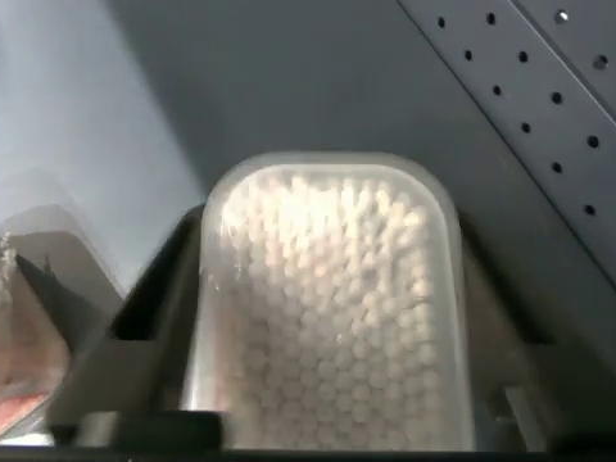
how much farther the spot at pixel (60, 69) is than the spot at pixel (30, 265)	3.9 cm
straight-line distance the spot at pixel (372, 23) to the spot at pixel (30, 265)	23.6 cm
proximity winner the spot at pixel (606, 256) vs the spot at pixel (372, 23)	the spot at pixel (606, 256)
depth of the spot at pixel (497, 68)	21.2 cm
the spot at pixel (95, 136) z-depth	22.3 cm
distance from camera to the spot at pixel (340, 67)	25.3 cm
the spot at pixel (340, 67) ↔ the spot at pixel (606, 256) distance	16.9 cm
